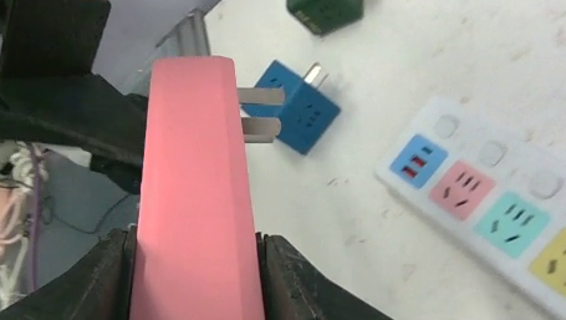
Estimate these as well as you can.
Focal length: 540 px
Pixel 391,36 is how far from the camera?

About 20.8 inches from the camera.

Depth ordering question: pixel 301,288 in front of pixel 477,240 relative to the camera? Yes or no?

Yes

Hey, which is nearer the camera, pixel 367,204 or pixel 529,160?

Pixel 529,160 is closer.

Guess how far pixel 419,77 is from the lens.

I'd estimate 19.3 inches.

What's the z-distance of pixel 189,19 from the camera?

That's 30.6 inches.

